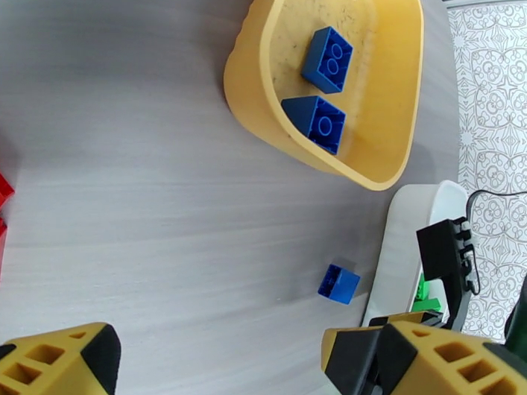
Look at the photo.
Looking at the frame, which way is the small blue brick at column 325, row 68 from the square blue brick at column 339, row 284, up or down? up
In the frame, which way do you look from the square blue brick at column 339, row 284 to find the yellow bin at column 376, row 13: down or up? up
Does going left move the gripper away from the yellow bin at column 376, row 13? yep
Quick one: is the square blue brick at column 339, row 284 right or left of the gripper in the frame? right
In the photo, does the small blue brick at column 325, row 68 sit to the right or to the left of the fingertips? right
